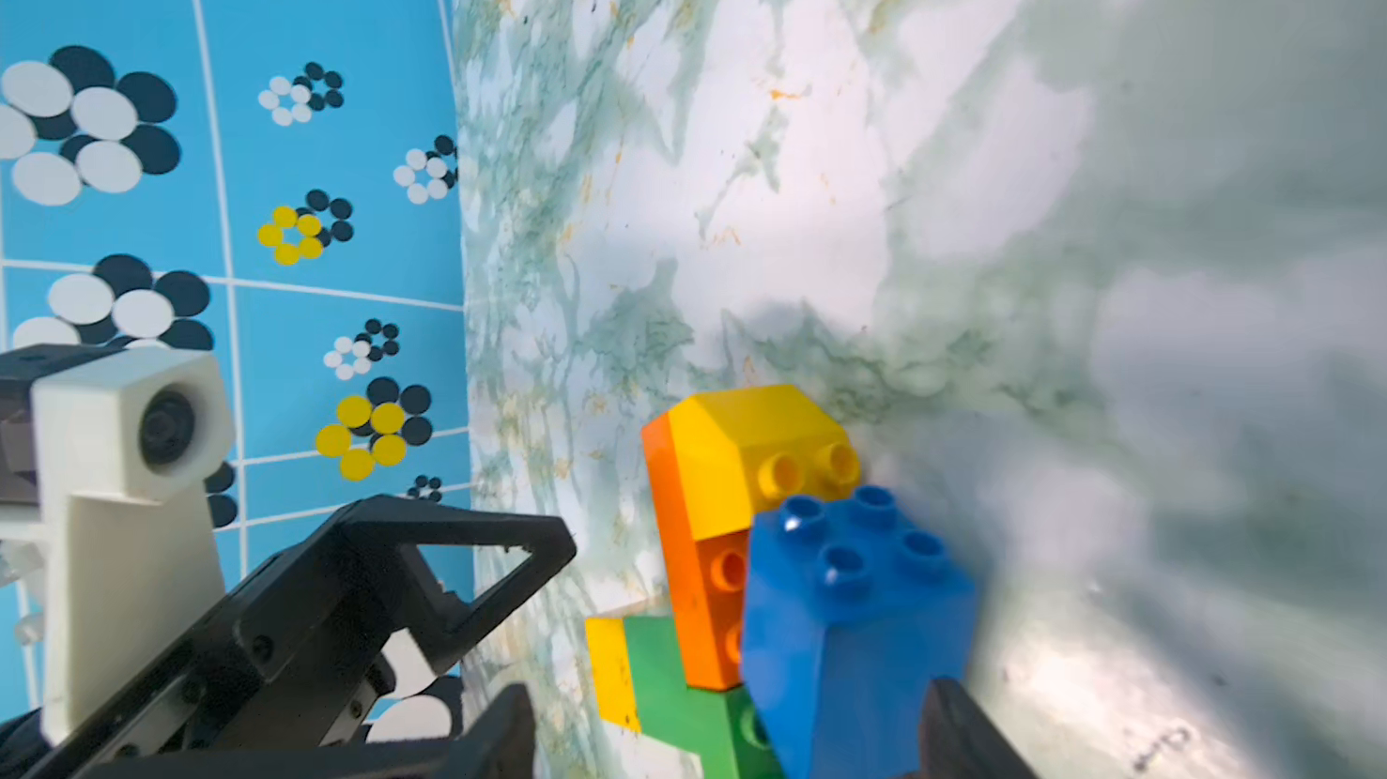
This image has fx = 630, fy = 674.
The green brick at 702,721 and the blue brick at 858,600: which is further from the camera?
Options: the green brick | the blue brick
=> the green brick
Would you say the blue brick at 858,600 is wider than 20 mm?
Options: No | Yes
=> Yes
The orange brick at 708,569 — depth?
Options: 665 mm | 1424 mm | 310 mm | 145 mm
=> 145 mm
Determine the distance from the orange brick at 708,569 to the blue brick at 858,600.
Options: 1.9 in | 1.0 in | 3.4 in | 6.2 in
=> 1.9 in
